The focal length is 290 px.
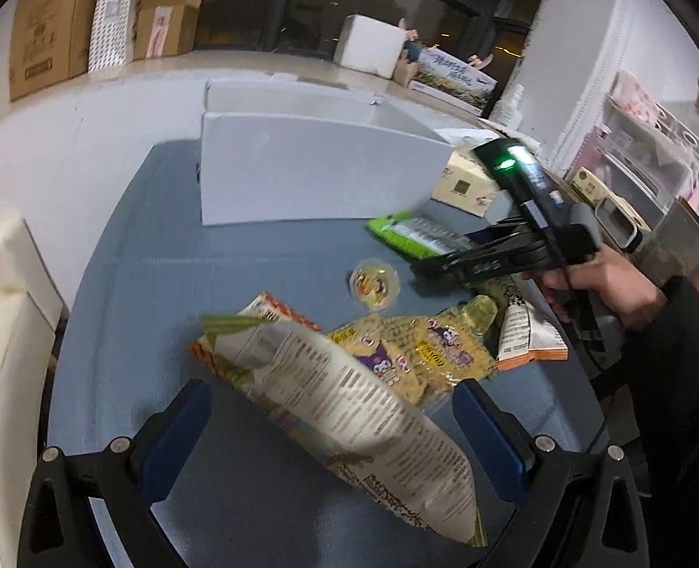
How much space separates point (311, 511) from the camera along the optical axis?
5.38 inches

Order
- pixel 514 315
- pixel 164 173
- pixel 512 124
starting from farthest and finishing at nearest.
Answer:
pixel 512 124 → pixel 164 173 → pixel 514 315

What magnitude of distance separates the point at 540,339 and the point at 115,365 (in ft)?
1.16

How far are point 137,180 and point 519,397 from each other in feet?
1.70

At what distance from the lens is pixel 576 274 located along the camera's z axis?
175 millimetres

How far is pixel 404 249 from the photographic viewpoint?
324 millimetres

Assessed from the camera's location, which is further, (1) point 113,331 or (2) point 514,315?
(2) point 514,315

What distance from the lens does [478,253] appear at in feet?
0.76

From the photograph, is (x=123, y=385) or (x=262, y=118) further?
(x=262, y=118)

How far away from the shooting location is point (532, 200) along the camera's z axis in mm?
179

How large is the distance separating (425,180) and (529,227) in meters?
0.18

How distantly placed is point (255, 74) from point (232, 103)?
3.01 inches

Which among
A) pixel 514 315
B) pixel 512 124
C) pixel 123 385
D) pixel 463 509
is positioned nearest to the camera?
pixel 463 509

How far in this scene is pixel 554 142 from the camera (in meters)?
0.60

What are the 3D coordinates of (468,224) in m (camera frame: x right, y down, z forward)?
(0.196, -0.098, 0.448)

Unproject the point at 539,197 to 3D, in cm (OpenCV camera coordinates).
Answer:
(13.9, -6.4, 17.5)

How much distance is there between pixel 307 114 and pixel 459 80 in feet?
2.03

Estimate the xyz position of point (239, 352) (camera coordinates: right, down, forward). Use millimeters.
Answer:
(-51, 32, 127)

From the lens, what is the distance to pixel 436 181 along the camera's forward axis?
354mm

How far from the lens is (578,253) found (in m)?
0.17

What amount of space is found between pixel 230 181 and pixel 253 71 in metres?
0.27

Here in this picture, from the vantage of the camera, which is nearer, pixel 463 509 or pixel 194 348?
pixel 463 509

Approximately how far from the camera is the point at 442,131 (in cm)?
40.2
